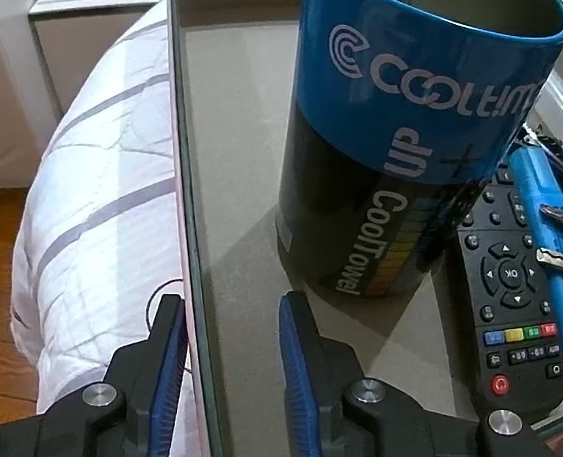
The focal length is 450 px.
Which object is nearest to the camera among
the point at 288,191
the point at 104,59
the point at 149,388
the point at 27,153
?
the point at 149,388

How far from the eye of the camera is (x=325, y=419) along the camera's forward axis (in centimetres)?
7.6

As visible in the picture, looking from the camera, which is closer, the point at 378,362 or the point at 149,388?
the point at 149,388

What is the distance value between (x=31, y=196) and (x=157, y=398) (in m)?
0.16

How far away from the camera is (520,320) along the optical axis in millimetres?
146

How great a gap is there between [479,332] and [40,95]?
38.93 inches

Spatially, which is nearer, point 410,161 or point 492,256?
point 410,161

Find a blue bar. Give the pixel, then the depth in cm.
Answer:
[553,238], 16.5 cm

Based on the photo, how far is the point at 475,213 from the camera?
0.547ft

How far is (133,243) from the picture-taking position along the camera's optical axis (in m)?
0.17

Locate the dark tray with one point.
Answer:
[183,164]

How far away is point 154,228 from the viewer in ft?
0.56

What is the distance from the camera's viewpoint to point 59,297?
0.509 feet

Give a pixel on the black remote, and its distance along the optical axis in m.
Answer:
(509, 289), 0.152 m

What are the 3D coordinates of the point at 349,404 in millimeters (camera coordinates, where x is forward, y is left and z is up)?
(79, -13, -32)

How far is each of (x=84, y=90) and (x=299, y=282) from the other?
6.56 inches

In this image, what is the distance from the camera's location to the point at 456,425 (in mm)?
77

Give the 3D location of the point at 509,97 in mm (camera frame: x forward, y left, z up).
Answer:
(79, -46, 25)

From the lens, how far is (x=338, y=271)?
0.14 meters

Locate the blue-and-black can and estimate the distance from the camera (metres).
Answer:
(402, 120), 0.088 metres

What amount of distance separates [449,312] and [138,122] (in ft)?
0.53
